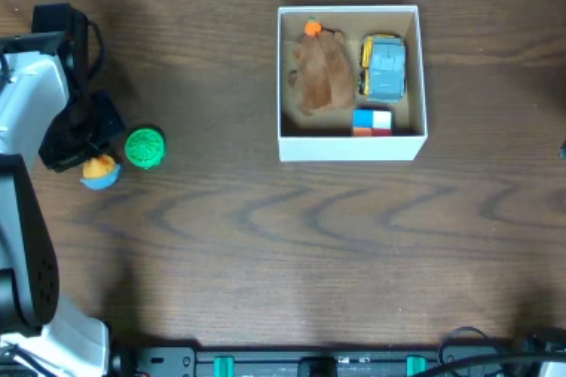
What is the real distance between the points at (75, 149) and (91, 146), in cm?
1.9
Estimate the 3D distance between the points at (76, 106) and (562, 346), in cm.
55.3
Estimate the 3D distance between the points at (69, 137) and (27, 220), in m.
0.311
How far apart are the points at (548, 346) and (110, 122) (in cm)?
53.9
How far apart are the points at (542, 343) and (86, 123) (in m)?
0.537
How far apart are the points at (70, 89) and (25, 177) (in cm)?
20.0
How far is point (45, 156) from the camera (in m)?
0.790
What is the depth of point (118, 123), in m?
0.812
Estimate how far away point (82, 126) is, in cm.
76.0
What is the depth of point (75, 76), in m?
0.659
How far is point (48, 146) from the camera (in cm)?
79.5
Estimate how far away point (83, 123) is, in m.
0.753
